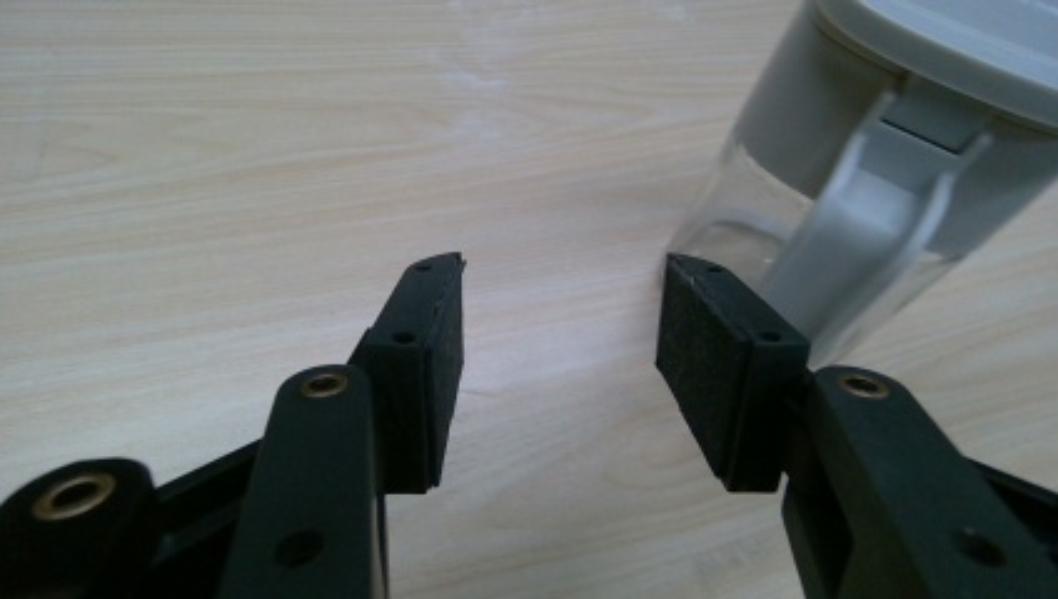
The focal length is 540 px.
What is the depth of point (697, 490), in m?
0.16
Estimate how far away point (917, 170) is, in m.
0.11
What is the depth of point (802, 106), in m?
0.13
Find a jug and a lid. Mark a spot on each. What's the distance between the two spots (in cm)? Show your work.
Jug: at (892, 150), depth ≈ 11.4 cm
Lid: at (979, 43), depth ≈ 9.8 cm
Gap in the image plane ≈ 1.6 cm
Depth gap = 11.4 - 9.8 = 1.6 cm
Straight-line distance = √(gap in the image plane² + depth gap²) = √(1.6² + 1.6²) = 2.3 cm
